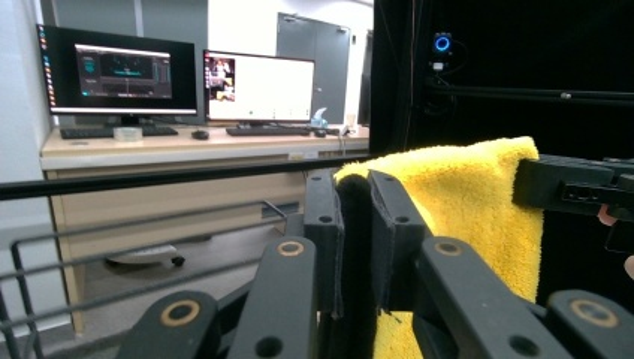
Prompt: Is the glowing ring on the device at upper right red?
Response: No, it's blue.

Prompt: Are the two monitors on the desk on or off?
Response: Both are on.

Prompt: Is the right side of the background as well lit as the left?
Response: No, the right side is mostly black while the office area on the left is brightly lit.

Prompt: Depth check: is the spot at (71,199) in front of the towel at (462,195) from the camera's point of view? Yes or no?
Response: No

